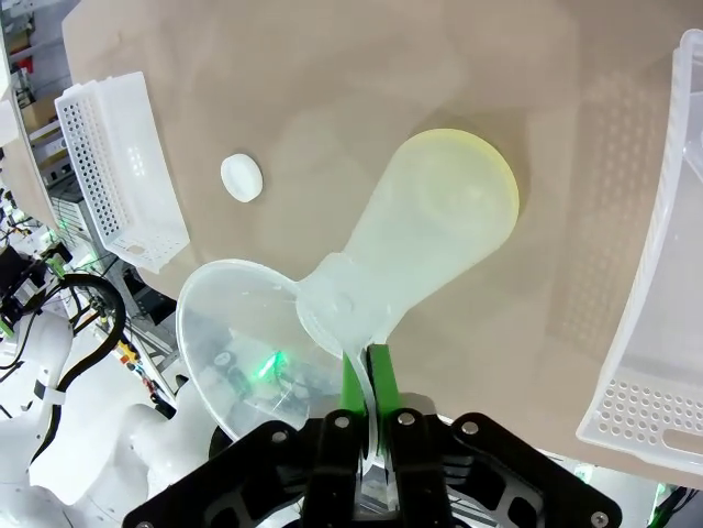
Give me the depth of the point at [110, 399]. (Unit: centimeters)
roughly 270.3 cm

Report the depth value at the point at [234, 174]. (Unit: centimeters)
roughly 42.1 cm

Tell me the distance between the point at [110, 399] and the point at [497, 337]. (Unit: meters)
roughly 3.323 m

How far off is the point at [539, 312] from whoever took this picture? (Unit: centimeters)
roughly 31.4 cm

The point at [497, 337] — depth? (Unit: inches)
roughly 13.9 in

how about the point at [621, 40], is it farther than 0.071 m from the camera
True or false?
true

